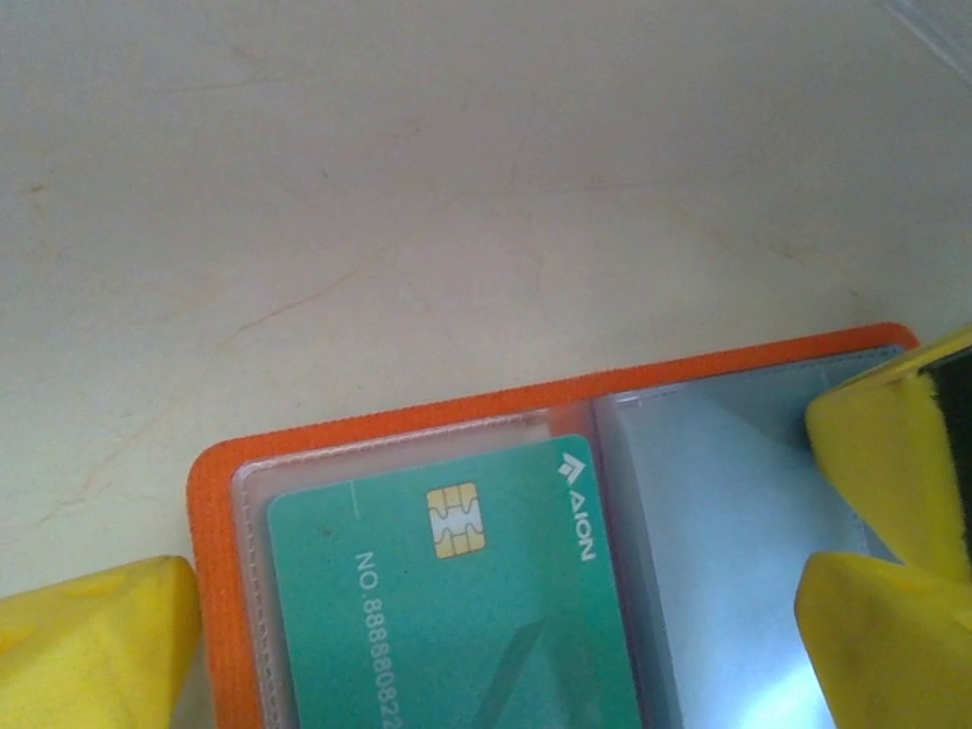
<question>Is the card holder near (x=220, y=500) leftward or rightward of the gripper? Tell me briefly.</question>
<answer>That's left.</answer>
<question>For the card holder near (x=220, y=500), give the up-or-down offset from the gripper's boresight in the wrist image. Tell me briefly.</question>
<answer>9 millimeters up relative to the gripper axis.</answer>
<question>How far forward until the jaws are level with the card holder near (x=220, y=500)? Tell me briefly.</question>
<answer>Estimated 9 millimeters.</answer>
